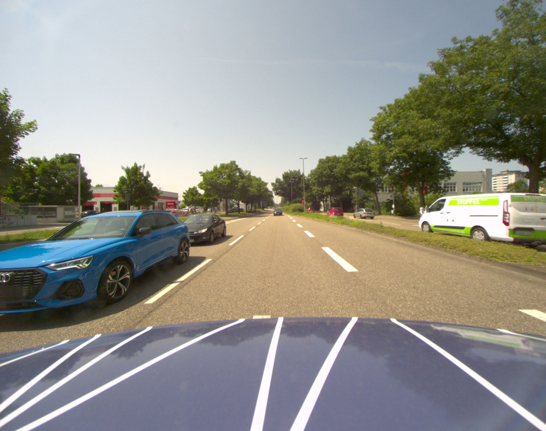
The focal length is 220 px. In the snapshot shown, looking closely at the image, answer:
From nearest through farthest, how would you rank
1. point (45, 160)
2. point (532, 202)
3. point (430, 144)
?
point (532, 202), point (430, 144), point (45, 160)

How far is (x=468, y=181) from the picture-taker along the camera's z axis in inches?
2591

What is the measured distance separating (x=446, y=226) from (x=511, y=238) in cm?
271

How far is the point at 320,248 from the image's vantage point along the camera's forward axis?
878 centimetres

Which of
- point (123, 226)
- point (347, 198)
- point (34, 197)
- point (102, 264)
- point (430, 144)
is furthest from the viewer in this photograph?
point (347, 198)

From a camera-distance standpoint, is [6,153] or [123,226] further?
[6,153]

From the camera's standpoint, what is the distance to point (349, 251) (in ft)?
25.6

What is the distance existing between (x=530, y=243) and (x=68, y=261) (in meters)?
11.1

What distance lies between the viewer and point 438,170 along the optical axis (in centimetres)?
2254

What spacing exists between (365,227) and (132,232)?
466 inches

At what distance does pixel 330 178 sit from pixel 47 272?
58.7m

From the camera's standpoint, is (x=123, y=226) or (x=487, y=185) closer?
(x=123, y=226)

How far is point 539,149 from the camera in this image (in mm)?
13673

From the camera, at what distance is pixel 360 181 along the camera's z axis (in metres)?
39.2

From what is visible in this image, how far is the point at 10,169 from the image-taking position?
34.2 ft

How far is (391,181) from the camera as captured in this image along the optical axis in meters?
29.7

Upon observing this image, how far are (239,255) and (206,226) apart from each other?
3.15 meters

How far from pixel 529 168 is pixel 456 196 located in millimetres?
64849

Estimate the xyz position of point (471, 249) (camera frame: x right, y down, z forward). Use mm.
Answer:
(5554, 954, 5930)

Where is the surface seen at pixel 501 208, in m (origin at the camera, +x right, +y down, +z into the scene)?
(7.73, -0.24, 7.08)

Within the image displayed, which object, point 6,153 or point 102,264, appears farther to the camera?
point 6,153

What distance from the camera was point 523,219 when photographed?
6.40 meters

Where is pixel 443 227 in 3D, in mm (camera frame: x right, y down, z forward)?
(7746, 543, 9618)
